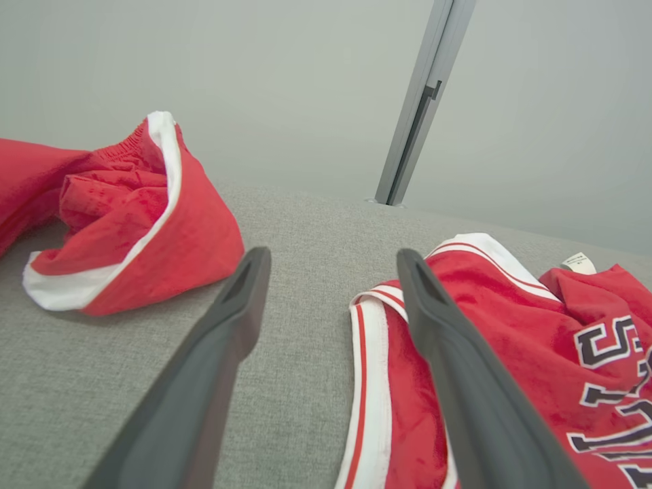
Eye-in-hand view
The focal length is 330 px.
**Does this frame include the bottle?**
No

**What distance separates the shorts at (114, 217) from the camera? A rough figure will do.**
201 mm

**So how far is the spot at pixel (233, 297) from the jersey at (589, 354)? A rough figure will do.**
216 mm

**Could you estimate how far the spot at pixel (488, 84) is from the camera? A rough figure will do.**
604 mm

